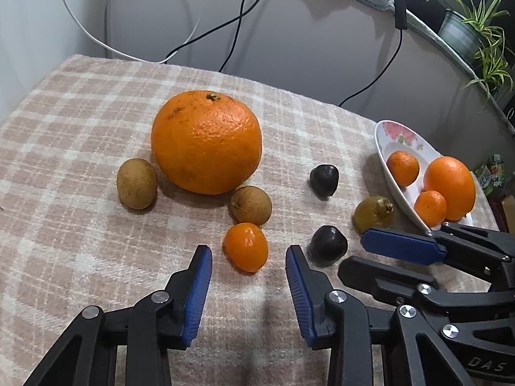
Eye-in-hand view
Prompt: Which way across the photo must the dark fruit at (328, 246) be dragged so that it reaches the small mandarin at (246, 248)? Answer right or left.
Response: Left.

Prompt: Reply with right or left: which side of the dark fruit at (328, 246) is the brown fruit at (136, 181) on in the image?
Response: Left.

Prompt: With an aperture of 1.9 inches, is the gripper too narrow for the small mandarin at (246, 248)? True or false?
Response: False.

